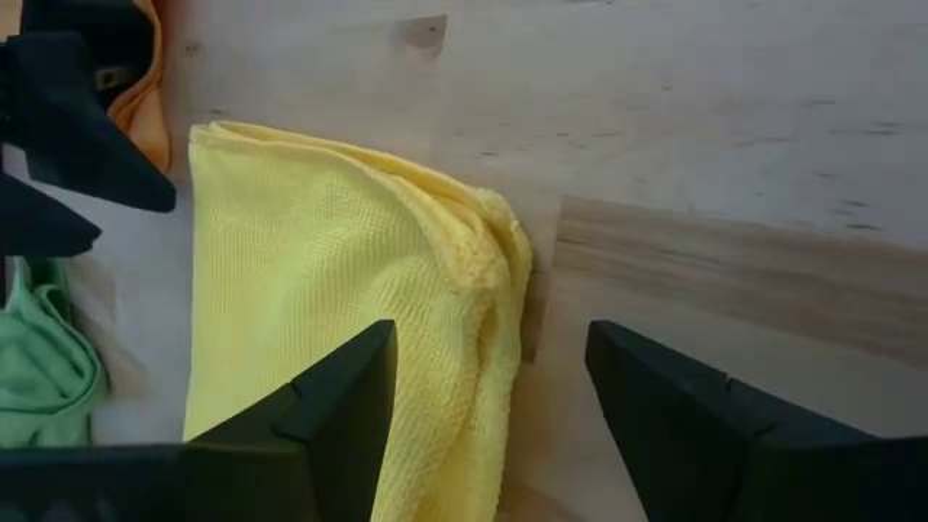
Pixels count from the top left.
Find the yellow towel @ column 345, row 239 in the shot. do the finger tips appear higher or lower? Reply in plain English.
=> In the shot, the finger tips appear lower than the yellow towel @ column 345, row 239.
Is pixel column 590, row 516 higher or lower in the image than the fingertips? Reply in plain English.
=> In the image, pixel column 590, row 516 appears lower than the fingertips.
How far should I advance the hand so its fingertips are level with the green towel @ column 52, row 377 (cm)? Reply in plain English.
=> Roughly 16.2 cm.
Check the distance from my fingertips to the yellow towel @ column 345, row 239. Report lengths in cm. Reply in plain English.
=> Approximately 6.2 cm.
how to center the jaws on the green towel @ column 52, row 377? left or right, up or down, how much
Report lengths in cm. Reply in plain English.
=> Move 27.6 cm left and 12.2 cm down to align with the green towel @ column 52, row 377.
